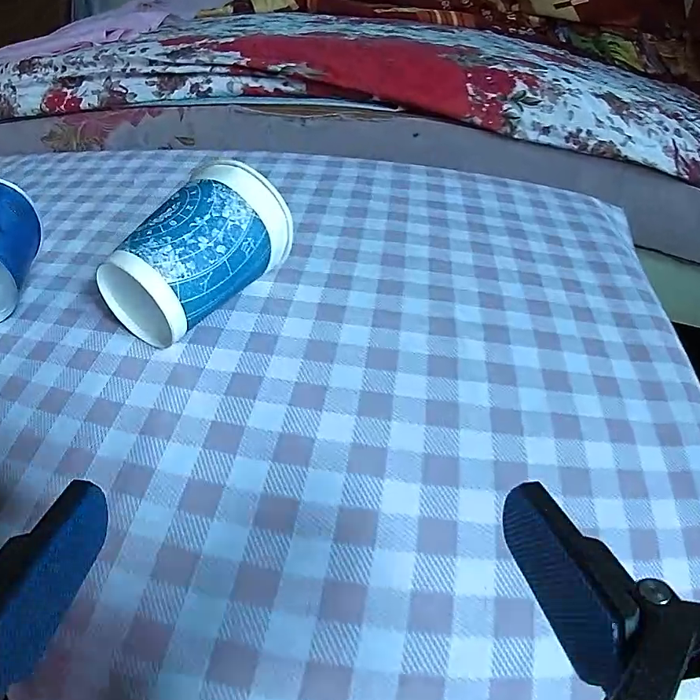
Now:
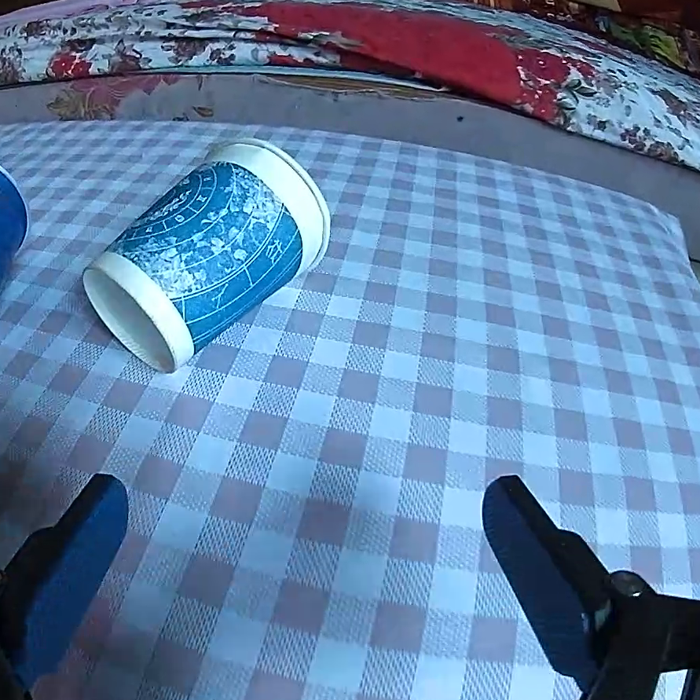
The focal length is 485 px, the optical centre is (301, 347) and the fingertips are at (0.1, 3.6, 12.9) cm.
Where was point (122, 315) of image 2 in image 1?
[129, 301]
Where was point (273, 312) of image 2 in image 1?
[250, 300]
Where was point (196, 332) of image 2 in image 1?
[188, 310]
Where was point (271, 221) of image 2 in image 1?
[244, 223]
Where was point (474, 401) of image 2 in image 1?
[417, 358]
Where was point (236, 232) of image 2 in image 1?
[217, 232]
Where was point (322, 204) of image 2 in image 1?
[284, 210]
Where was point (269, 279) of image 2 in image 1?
[245, 269]
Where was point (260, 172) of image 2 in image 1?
[235, 186]
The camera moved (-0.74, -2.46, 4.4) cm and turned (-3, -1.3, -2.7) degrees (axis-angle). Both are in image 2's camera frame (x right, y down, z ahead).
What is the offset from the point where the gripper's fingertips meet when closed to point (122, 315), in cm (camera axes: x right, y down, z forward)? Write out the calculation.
Match in image 1: (129, 301)
Lens distortion: small
Without the rotation = (129, 301) rotated by (3, 1.3, 2.7) degrees = (143, 268)
Parallax in y = 268 − 315 = -47 px
Pixels from centre = 268 − 347 = -79 px
Depth = (focal length × move down − pixels from centre × move ahead) ÷ parallax = (485 × (-2.46) − (-79) × 4.4) ÷ (-47) = (-1193.1 − (-347.6)) ÷ (-47) = -845.5 ÷ (-47) = 18.0 cm
Right of the camera ≈ -6.9 cm
Down from the camera ≈ -1.3 cm
Offset = (right, down, depth) − fingertips = (-6.9, -1.3, 18.0) − (0.1, 3.6, 12.9) = (-7.0, -4.9, 5.1) cm
Between the fingers? no
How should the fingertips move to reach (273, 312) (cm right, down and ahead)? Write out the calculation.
Match in image 1: (250, 300)
Lens distortion: small
Without the rotation = (250, 300) rotated by (3, 1.3, 2.7) degrees = (264, 272)
Parallax in y = 272 − 312 = -40 px
Pixels from centre = 272 − 347 = -75 px
Depth = (focal length × move down − pixels from centre × move ahead) ÷ parallax = (485 × (-2.46) − (-75) × 4.4) ÷ (-40) = (-1193.1 − (-330)) ÷ (-40) = -863.1 ÷ (-40) = 21.6 cm
Right of the camera = (x − centre x) × depth ÷ focal length = (273 − 301) × 21.6 ÷ 485 = -1.2 cm
Down from the camera = (y − centre y) × depth ÷ focal length = (312 − 347) × 21.6 ÷ 485 = -1.6 cm
Offset = (right, down, depth) − fingertips = (-1.2, -1.6, 21.6) − (0.1, 3.6, 12.9) = (-1.3, -5.2, 8.7) cm
Between the fingers? no
